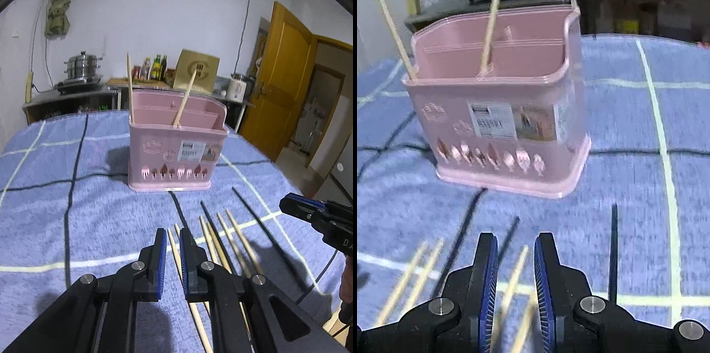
**What's the camera depth reading for the spot at pixel (461, 7)? No need to be exact.**
1183 mm.

**So how far away from us is the spot at pixel (373, 32) in this picture? No need to be exact.**
1097 mm.

**Estimate the camera's range to the spot at pixel (680, 290). No need to be exact.**
193 mm.

**Depth to the spot at pixel (511, 31), please. No need to be exact.**
288 mm.

